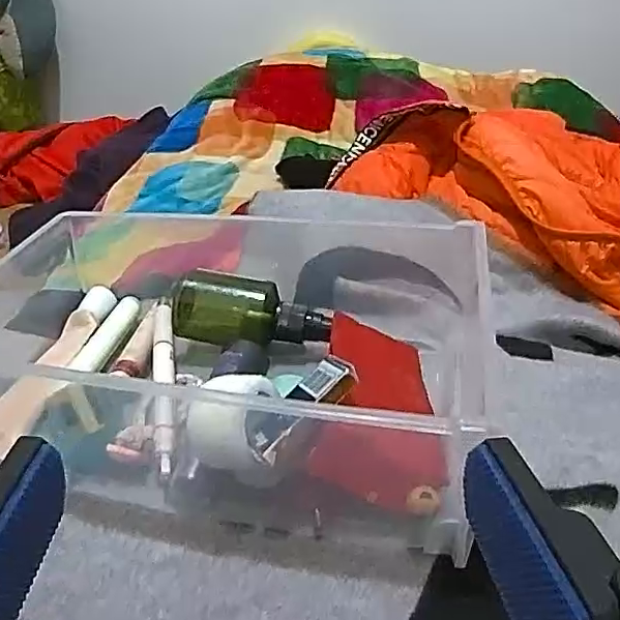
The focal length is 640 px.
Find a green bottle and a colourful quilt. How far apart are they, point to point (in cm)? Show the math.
Green bottle: at (216, 305), depth: about 35.0 cm
Colourful quilt: at (320, 95), depth: about 94.3 cm
Difference across the image: about 32.2 cm
Depth difference = 94.3 - 35.0 = 59.3 cm
Distance = sqrt(difference across the image^2 + depth difference^2) = sqrt(32.2^2 + 59.3^2) = 67.5 cm
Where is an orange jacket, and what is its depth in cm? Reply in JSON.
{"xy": [584, 208], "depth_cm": 52.8}
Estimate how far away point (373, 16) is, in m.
1.681
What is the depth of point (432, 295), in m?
0.348
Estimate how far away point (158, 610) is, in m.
0.221
